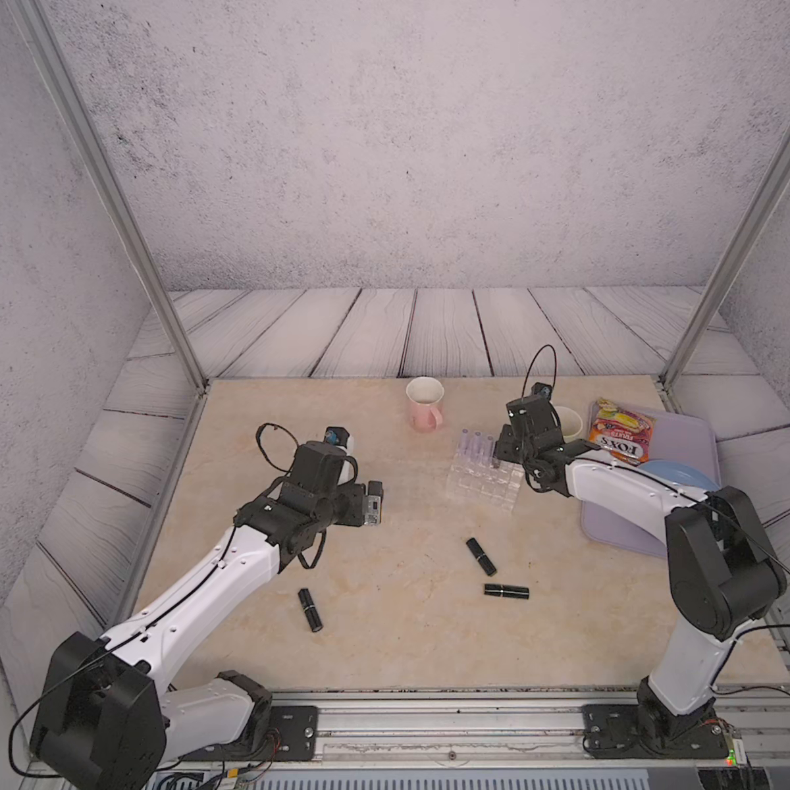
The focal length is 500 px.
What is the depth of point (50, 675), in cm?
41.2
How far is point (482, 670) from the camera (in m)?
0.81
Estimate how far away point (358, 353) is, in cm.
121.5
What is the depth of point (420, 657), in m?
0.82
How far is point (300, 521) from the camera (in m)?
0.59
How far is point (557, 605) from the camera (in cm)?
88.2
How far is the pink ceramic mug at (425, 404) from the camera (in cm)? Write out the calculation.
Real span ≈ 12.8 cm
Edge pixels: (425, 375), (425, 434)
Apparent span = 434 - 375 = 59 px
Depth = focal length × real span / apparent span = 500 × 12.8 / 59 = 108.5 cm
